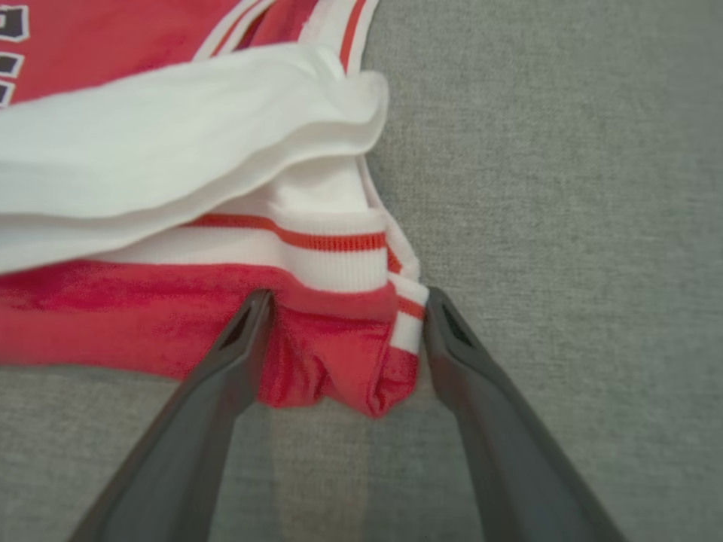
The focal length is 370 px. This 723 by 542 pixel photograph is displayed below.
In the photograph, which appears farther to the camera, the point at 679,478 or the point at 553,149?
the point at 553,149

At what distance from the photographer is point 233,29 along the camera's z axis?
123 millimetres

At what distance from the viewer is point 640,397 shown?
0.09 meters

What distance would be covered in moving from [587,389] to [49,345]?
136 mm

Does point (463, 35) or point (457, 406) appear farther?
point (463, 35)

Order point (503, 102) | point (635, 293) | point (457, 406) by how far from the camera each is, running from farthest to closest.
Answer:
point (503, 102) → point (635, 293) → point (457, 406)

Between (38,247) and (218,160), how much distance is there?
4.8 centimetres

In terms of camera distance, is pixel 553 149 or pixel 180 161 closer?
pixel 180 161

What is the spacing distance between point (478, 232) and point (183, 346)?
0.09 m

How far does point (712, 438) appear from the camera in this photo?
90 millimetres

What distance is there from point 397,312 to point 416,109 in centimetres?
6.9

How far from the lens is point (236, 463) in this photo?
0.279ft

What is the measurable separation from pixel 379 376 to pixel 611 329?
6.0cm

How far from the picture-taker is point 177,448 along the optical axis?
60 millimetres

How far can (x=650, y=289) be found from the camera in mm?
102

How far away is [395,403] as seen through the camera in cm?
9.0

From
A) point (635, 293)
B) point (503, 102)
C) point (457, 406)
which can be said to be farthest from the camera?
point (503, 102)

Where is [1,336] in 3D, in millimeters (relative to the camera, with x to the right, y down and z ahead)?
(-95, 17, 88)

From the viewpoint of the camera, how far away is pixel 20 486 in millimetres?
81

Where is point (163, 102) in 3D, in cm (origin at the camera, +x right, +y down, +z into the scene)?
(-5.1, -4.4, 9.2)

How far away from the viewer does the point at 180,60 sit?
0.391ft

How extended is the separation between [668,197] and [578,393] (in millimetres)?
66

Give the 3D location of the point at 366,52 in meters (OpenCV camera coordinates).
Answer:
(0.001, -0.077, 0.130)
